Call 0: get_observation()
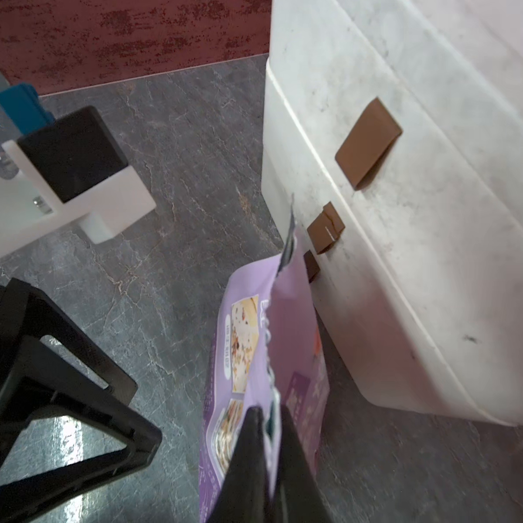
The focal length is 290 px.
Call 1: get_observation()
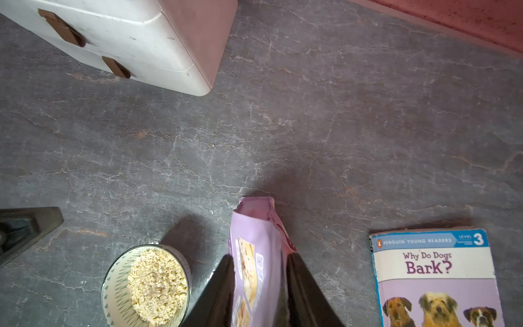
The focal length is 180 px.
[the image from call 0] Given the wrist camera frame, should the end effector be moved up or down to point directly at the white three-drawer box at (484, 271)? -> up
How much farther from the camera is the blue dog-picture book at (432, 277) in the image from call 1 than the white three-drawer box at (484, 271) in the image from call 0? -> 15.8 centimetres
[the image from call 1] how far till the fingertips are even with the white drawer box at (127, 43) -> 17.9 centimetres
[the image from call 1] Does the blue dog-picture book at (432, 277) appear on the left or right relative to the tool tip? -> right
